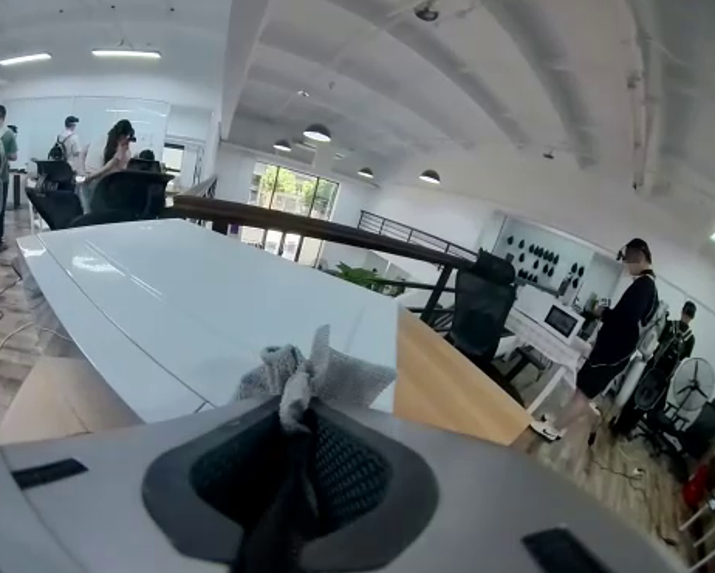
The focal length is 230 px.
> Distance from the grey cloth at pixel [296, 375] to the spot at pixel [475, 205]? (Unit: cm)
667.4 centimeters
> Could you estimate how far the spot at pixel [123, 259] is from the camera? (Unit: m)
0.178 meters
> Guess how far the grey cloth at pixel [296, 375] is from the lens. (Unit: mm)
104 millimeters
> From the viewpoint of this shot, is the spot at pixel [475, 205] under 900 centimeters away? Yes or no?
Yes
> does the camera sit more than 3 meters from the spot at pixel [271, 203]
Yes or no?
Yes
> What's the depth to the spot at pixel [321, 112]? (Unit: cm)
471.4 centimeters
